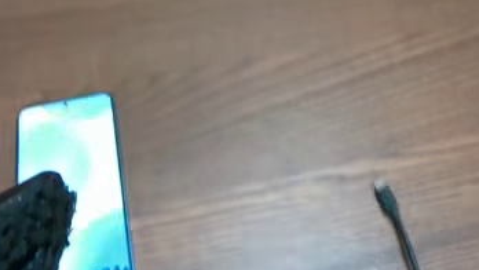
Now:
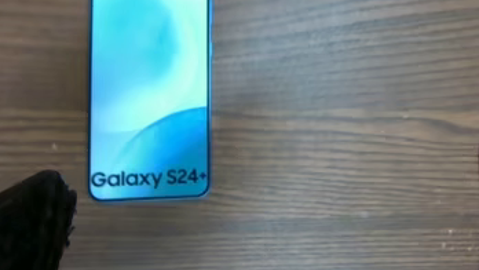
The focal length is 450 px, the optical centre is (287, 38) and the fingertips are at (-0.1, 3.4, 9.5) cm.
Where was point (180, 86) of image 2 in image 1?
[98, 197]
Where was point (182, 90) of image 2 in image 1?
[99, 199]
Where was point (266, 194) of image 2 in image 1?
out of view
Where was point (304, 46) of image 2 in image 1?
[201, 143]
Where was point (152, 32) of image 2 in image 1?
[69, 160]
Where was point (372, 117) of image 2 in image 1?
[271, 186]
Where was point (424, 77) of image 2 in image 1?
[306, 144]
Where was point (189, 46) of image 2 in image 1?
[101, 163]
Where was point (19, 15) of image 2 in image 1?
out of view
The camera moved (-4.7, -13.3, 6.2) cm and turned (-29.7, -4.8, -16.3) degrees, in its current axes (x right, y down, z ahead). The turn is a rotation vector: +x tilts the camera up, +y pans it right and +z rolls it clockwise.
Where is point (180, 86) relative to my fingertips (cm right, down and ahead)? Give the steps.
Match in image 1: (98, 197)
Lens distortion: small
Corrected for the turn = (98, 197) rotated by (29.7, 4.8, 16.3) degrees = (141, -93)
Disparity in y = -93 - 86 = -179 px
Pixels from centre = -93 - 38 = -131 px
Depth = (focal length × move down - pixels from centre × move ahead) / disparity = (450 × (-13.3) - (-131) × 6.2) / (-179) = (-5985 - (-812.2)) / (-179) = -5172.8 / (-179) = 28.9 cm
Right of the camera = (x - centre x) × depth / focal length = (180 - 287) × 28.9 / 450 = -6.9 cm
Down from the camera = (y - centre y) × depth / focal length = (86 - 38) × 28.9 / 450 = 3.1 cm
From the fingertips = (right, down, depth) - fingertips = (-6.9, 3.1, 28.9) - (-0.1, 3.4, 9.5) = (-6.8, -0.3, 19.4) cm
Between the fingers? no
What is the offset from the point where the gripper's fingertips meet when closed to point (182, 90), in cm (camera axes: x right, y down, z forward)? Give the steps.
Match in image 1: (99, 199)
Lens distortion: small
Corrected for the turn = (99, 199) rotated by (29.7, 4.8, 16.3) degrees = (142, -91)
Disparity in y = -91 - 90 = -181 px
Pixels from centre = -91 - 38 = -129 px
Depth = (focal length × move down - pixels from centre × move ahead) / disparity = (450 × (-13.3) - (-129) × 6.2) / (-181) = (-5985 - (-799.8)) / (-181) = -5185.2 / (-181) = 28.6 cm
Right of the camera = (x - centre x) × depth / focal length = (182 - 287) × 28.6 / 450 = -6.7 cm
Down from the camera = (y - centre y) × depth / focal length = (90 - 38) × 28.6 / 450 = 3.3 cm
From the fingertips = (right, down, depth) - fingertips = (-6.7, 3.3, 28.6) - (-0.1, 3.4, 9.5) = (-6.6, -0.1, 19.1) cm
Between the fingers? no
